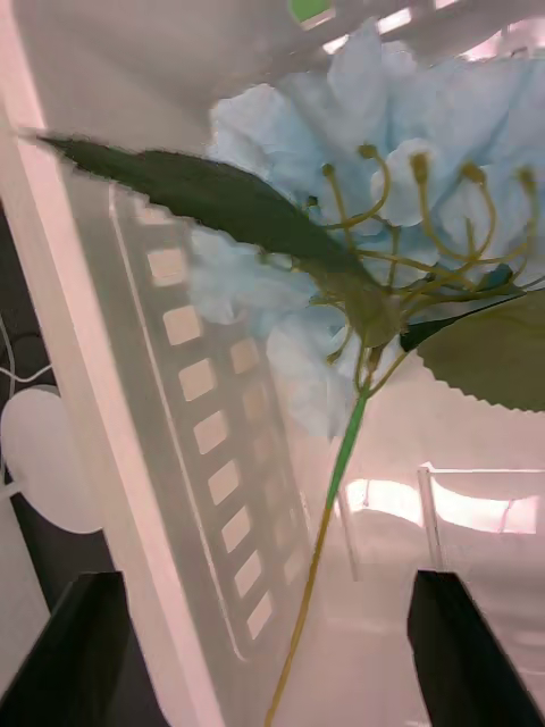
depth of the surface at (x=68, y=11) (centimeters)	14.6
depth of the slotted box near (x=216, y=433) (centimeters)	22.3
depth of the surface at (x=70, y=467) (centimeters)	37.7
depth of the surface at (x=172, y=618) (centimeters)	20.4
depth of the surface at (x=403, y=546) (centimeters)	25.9
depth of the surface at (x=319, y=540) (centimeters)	28.0
